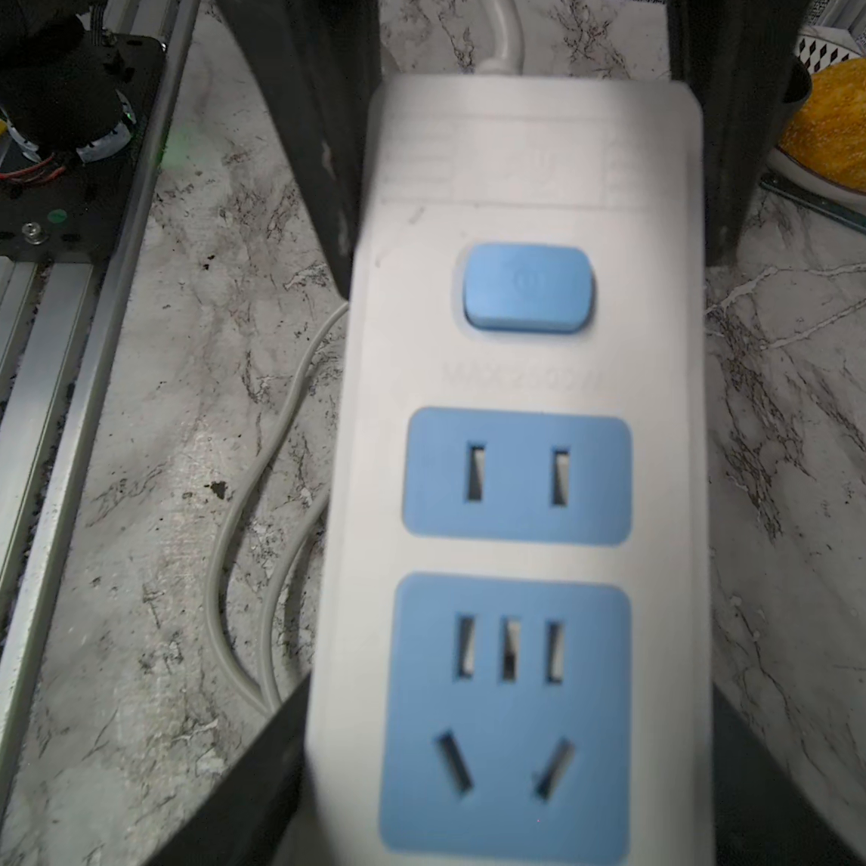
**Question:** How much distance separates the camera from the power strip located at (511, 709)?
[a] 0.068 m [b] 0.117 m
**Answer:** [a] 0.068 m

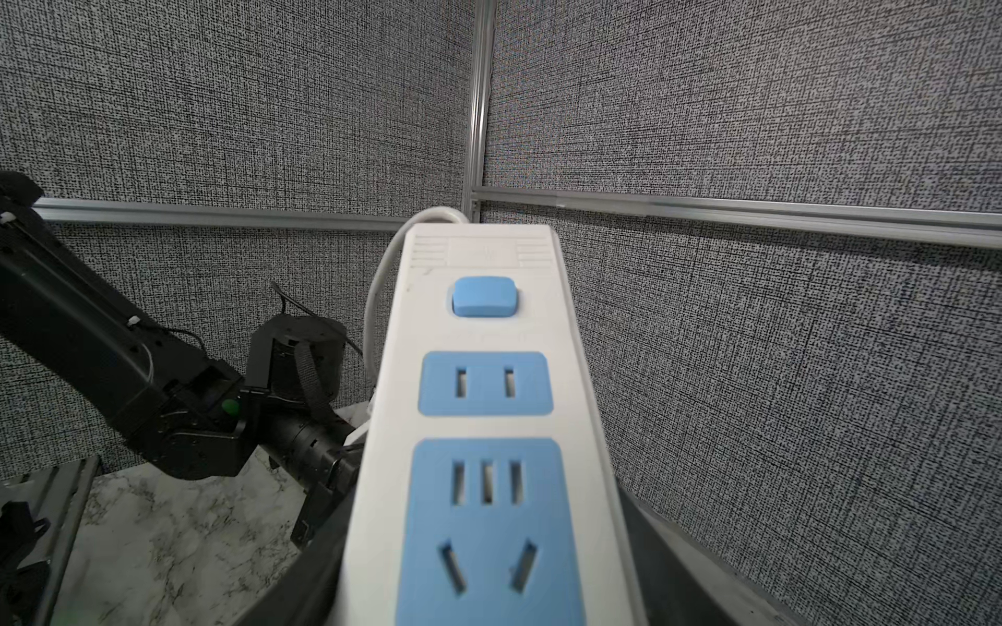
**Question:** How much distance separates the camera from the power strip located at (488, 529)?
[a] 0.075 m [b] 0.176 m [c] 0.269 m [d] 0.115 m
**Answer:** [a] 0.075 m

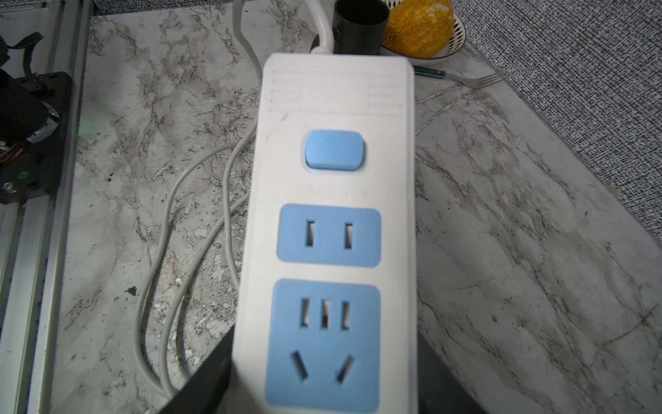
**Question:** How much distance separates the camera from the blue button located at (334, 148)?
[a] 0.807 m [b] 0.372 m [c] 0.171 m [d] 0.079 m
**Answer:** [d] 0.079 m

